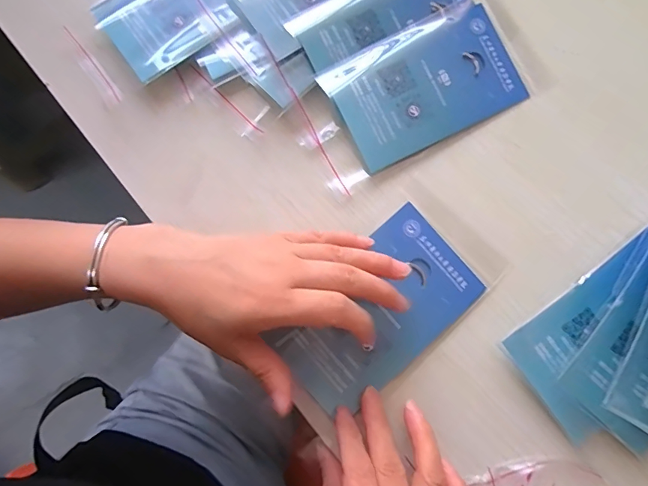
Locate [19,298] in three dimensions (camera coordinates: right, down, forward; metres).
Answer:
(-0.210, 0.038, 0.293)

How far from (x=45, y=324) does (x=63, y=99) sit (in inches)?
35.26

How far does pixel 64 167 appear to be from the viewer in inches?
42.04

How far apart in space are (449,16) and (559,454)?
0.314m

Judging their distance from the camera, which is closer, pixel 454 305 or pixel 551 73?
pixel 454 305

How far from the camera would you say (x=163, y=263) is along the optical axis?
25.2 cm

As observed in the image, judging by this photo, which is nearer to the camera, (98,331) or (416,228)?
(416,228)

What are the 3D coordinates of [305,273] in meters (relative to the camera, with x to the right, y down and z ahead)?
(-0.010, 0.017, 0.243)

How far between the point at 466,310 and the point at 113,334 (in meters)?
1.049

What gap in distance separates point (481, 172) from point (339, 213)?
4.28 inches

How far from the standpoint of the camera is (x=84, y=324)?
3.515 ft

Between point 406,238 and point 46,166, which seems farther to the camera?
point 46,166

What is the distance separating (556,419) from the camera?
272mm

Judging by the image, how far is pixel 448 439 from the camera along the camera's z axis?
0.277 m

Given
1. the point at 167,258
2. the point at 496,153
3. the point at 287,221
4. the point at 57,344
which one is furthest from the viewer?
the point at 57,344

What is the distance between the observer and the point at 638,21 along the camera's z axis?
1.106 ft

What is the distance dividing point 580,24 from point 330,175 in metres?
0.233

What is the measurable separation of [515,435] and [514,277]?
10.3 cm

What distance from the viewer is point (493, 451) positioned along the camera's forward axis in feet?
0.898

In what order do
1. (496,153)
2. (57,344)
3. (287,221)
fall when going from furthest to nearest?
(57,344), (496,153), (287,221)

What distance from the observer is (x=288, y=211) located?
11.29 inches

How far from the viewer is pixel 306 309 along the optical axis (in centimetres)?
22.9

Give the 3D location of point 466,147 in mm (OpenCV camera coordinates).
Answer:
(105, -70, 312)
